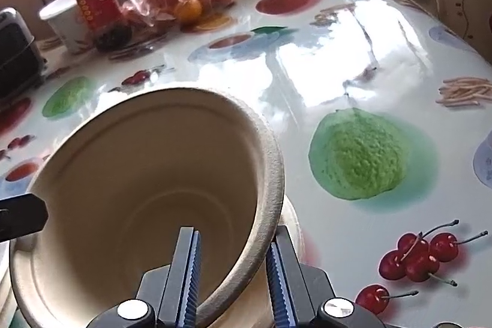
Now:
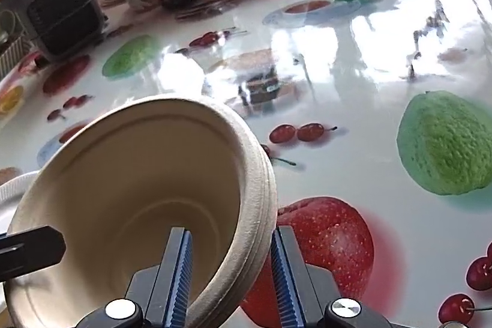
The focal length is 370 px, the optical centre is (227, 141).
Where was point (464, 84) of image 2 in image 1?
[374, 100]
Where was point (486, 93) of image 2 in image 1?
[396, 106]
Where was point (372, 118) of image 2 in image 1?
[288, 140]
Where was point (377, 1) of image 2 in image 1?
[294, 31]
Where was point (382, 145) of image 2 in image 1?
[295, 161]
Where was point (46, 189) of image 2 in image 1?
moved
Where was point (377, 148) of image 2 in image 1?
[290, 164]
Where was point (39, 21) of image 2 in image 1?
out of view
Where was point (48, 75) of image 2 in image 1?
out of view
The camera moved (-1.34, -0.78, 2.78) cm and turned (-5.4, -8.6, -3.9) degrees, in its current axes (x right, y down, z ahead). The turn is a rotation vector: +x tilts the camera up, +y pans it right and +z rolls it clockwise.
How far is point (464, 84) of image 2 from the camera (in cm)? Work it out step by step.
Match in image 1: (374, 100)
Lens distortion: too large to triangulate
Estimated depth ≈ 23.1 cm
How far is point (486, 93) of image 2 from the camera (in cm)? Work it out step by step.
Match in image 1: (396, 106)
Lens distortion: too large to triangulate
Estimated depth ≈ 21.6 cm
